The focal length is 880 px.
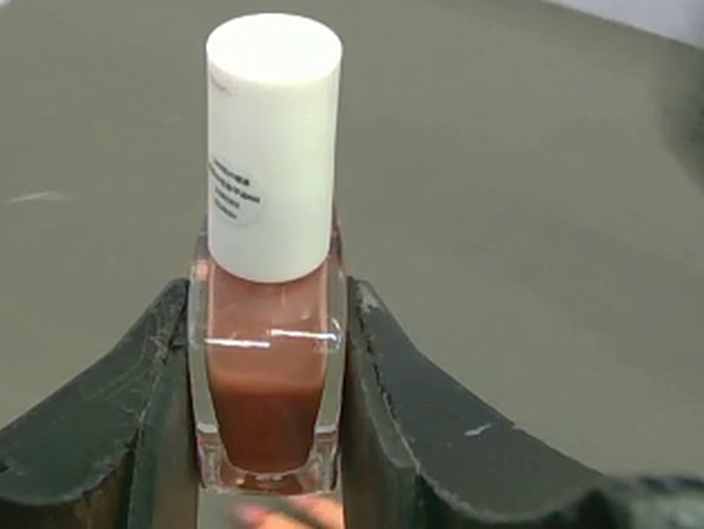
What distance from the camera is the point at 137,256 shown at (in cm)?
54.8

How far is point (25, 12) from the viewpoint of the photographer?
2.384ft

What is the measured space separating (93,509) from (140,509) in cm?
1.8

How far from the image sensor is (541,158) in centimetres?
64.1

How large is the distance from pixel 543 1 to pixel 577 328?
0.369m

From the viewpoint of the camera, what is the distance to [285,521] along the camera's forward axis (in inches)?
16.74

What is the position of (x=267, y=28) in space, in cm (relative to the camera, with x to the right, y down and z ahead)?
(-1.0, -2.7, 9.8)

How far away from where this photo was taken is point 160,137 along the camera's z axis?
62.6cm

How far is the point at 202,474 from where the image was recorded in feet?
0.408

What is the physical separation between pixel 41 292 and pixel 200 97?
21.3cm

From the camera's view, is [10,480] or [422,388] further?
[422,388]

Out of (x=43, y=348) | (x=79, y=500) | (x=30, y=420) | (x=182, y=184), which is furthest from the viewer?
(x=182, y=184)

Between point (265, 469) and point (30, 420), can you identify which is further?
point (265, 469)

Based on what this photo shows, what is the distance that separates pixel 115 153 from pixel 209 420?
1.727 feet

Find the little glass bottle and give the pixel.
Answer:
[274, 377]

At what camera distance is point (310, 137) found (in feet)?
0.321

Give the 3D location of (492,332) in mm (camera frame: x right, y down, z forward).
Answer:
(81, 39, 531)

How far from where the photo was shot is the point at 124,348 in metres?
0.113
